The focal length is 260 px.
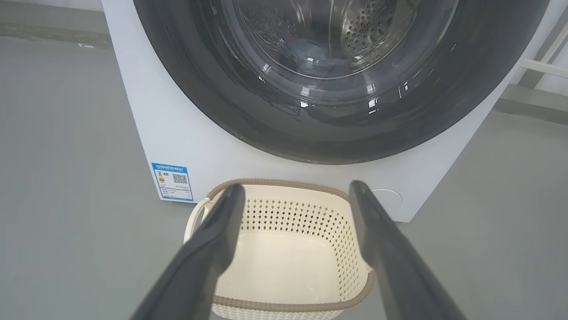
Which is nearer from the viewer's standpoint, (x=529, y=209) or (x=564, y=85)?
(x=529, y=209)

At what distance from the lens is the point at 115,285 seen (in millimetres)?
475

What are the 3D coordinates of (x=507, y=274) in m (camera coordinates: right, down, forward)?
(0.481, 0.248, 0.531)

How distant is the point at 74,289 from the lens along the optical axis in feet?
1.523

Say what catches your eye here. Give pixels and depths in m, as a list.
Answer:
- basket (278, 307): 0.357 m

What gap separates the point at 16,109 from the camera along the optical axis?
749mm

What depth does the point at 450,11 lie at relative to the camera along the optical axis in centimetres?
28.8

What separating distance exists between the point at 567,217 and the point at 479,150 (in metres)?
0.305

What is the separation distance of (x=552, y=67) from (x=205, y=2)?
1.557m

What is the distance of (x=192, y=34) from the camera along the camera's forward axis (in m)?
0.322

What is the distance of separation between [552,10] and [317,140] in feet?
1.168

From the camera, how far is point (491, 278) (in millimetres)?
521

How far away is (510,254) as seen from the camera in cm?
56.5

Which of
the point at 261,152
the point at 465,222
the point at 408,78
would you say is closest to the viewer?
the point at 408,78

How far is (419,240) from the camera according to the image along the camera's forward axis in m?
0.579

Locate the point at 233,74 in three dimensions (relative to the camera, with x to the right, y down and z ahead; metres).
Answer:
(-0.068, -0.116, 0.358)

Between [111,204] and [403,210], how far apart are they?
0.636 metres

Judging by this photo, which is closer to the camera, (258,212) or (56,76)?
(258,212)
